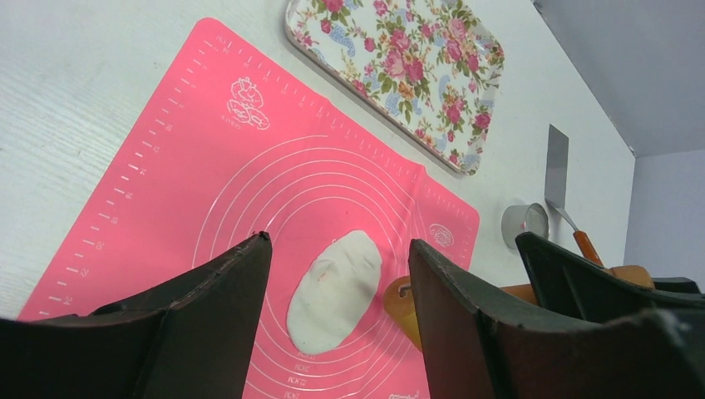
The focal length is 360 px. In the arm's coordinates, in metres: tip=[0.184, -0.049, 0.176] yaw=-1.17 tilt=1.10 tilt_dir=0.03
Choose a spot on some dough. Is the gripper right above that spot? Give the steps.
Dough: at (336, 290)
Going straight down, the gripper lands at: (219, 240)
Offset right in the image ≈ 0.110 m
Offset up in the image ≈ -0.048 m
Image right, in the arm's axes = (cos(yaw), sin(yaw)) = (cos(-1.17), sin(-1.17)) = (0.390, -0.921)
Image up, in the arm's axes = (-sin(yaw), cos(yaw)) = (0.921, 0.390)
Move = offset right * image right + offset up * image up = 0.110 * (0.390, -0.921) + (-0.048) * (0.921, 0.390) = (-0.001, -0.120) m
Goal = tip + move = (0.184, -0.049) + (-0.001, -0.120) = (0.183, -0.169) m
Length of the move = sqrt((-0.001)^2 + (-0.120)^2) = 0.120 m
Lined up (within 0.02 m)? 0.120 >= 0.02, so no
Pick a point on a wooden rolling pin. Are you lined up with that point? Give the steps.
Wooden rolling pin: at (397, 299)
Going straight down, the gripper lands at: (219, 240)
Offset right in the image ≈ 0.160 m
Offset up in the image ≈ -0.056 m
Image right, in the arm's axes = (cos(yaw), sin(yaw)) = (cos(-1.17), sin(-1.17)) = (0.390, -0.921)
Image up, in the arm's axes = (-sin(yaw), cos(yaw)) = (0.921, 0.390)
Move = offset right * image right + offset up * image up = 0.160 * (0.390, -0.921) + (-0.056) * (0.921, 0.390) = (0.011, -0.169) m
Goal = tip + move = (0.184, -0.049) + (0.011, -0.169) = (0.195, -0.218) m
Length of the move = sqrt(0.011^2 + (-0.169)^2) = 0.169 m
Lined up (within 0.02 m)? 0.169 >= 0.02, so no
